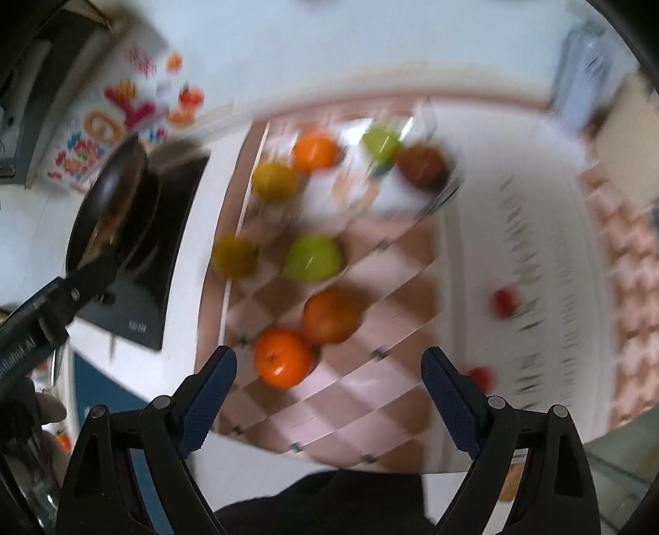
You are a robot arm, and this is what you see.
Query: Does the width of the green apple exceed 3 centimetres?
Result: Yep.
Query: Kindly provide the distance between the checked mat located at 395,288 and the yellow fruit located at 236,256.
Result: ~18.6 centimetres.
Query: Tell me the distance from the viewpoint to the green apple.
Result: ~25.3 centimetres.
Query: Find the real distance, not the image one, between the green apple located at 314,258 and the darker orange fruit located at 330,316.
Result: ~6.2 centimetres.
